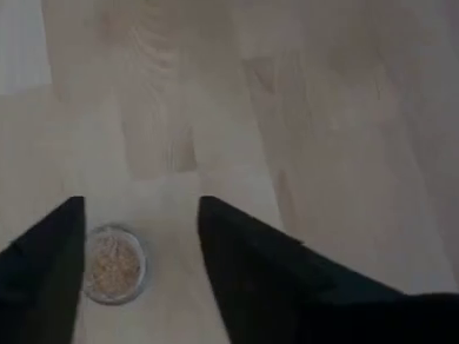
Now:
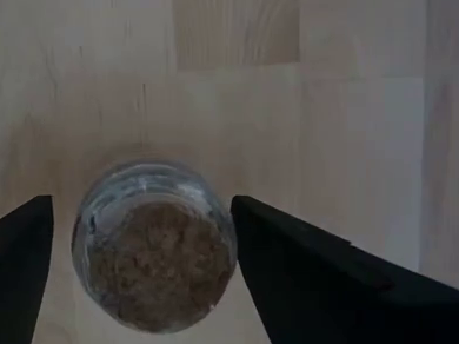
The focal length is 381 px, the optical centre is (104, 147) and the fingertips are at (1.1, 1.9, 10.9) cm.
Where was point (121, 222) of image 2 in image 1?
[98, 249]
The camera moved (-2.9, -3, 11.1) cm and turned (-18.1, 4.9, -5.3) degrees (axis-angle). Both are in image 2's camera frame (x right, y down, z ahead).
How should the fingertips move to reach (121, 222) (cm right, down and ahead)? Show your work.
Match in image 1: (98, 249)
Lens distortion: small
Without the rotation = (98, 249) rotated by (18.1, -4.9, 5.3) degrees = (62, 124)
Shift in y = 124 - 222 = -98 px
Pixels from centre = 124 - 147 = -23 px
Depth = (focal length * move down - pixels from centre * move ahead) / shift = (381 * (-3) - (-23) * 11.1) / (-98) = (-1143 - (-255.3)) / (-98) = -887.7 / (-98) = 9.1 cm
Right of the camera = (x - centre x) * depth / focal length = (121 - 104) * 9.1 / 381 = 0.4 cm
Down from the camera = (y - centre y) * depth / focal length = (222 - 147) * 9.1 / 381 = 1.8 cm
Offset = (right, down, depth) - fingertips = (0.4, 1.8, 9.1) - (1.1, 1.9, 10.9) = (-0.7, -0.1, -1.8) cm
If I closed now, would that point be between the fingertips? yes
